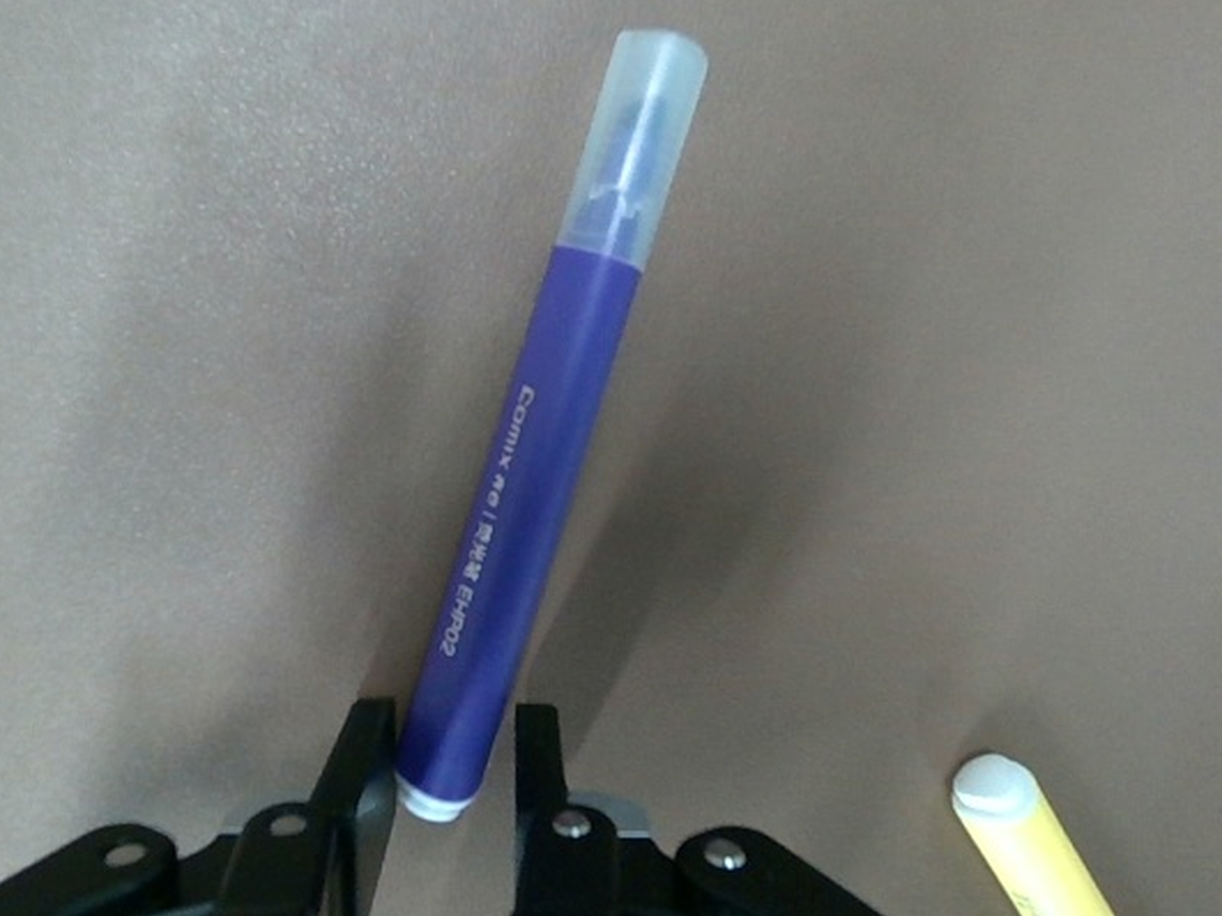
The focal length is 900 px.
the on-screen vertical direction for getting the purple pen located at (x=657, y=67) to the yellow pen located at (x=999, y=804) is down
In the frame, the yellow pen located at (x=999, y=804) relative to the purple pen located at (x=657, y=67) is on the right.
